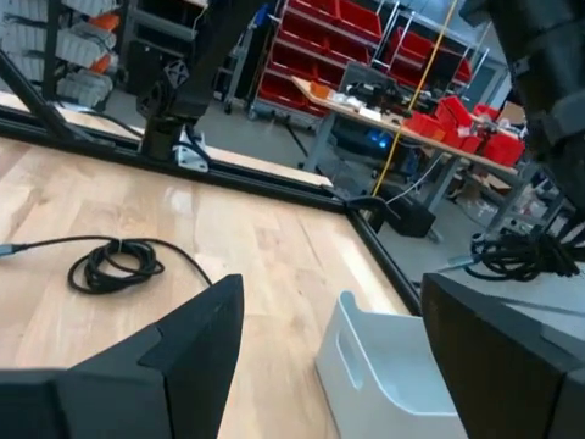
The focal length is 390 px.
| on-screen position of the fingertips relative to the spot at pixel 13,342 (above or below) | above |
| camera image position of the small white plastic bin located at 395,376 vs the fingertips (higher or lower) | lower |
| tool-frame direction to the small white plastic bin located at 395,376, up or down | down |
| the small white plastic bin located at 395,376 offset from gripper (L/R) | 3.8 inches to the right |
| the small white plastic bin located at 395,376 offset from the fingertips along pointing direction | 9.0 inches |
